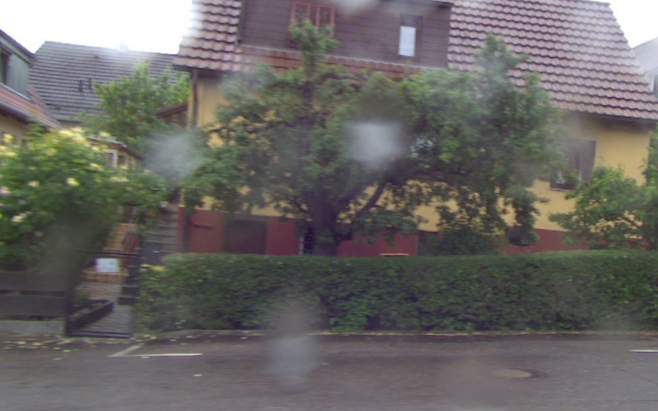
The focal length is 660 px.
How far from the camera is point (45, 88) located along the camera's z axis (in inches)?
1166

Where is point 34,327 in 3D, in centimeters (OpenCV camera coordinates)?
(-453, 181, 1031)

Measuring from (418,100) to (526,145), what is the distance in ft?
6.24

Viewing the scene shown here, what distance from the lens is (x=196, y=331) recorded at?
33.5 ft

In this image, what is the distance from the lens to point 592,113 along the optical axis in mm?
14237

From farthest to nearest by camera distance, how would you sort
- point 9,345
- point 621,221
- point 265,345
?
point 621,221 → point 9,345 → point 265,345

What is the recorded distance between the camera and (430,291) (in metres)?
10.6

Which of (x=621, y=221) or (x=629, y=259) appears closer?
(x=629, y=259)

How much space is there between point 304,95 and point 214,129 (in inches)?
81.9

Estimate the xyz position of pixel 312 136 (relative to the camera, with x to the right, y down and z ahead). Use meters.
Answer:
(-0.25, -1.00, 10.17)

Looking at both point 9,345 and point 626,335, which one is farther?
point 626,335

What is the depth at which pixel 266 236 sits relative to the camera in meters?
13.9

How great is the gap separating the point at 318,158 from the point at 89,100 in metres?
21.8

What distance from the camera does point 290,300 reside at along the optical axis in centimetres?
1044

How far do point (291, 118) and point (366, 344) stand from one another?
366cm

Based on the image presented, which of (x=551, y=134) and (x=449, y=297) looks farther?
(x=449, y=297)

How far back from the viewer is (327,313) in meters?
10.6

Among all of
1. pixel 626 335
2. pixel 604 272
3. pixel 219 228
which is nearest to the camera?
pixel 626 335

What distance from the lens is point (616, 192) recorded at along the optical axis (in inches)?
443

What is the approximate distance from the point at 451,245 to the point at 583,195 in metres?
2.75

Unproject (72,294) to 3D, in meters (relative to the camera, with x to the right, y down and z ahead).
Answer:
(-4.83, 1.63, 12.63)

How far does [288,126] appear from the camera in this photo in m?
11.4

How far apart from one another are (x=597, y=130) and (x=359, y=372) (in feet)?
26.9
